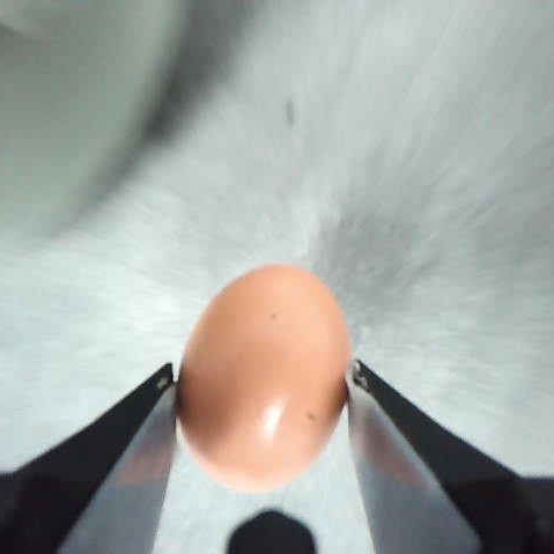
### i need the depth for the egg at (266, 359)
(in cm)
11.2 cm.

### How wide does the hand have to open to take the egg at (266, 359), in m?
0.039 m.

